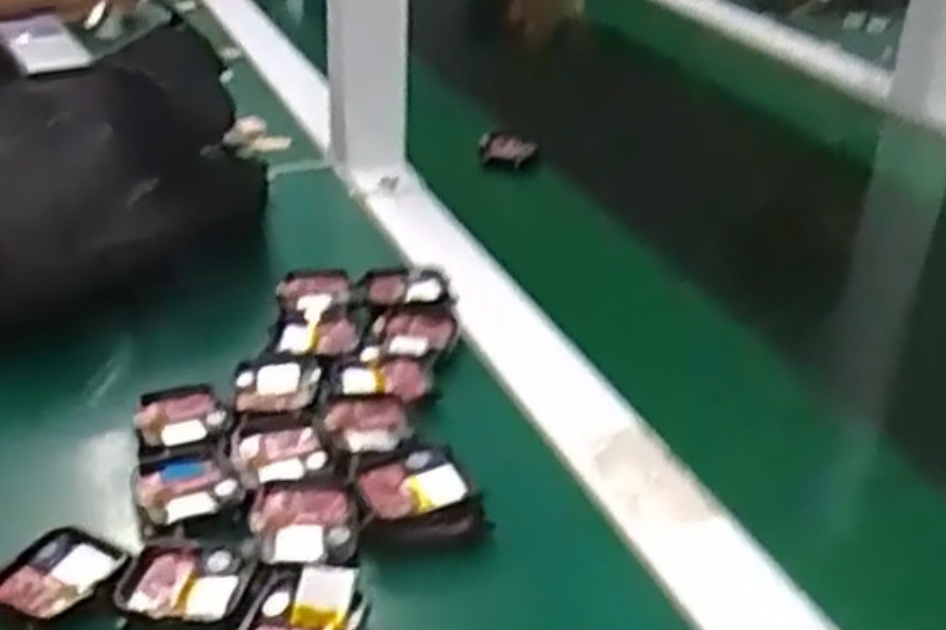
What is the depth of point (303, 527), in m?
0.432
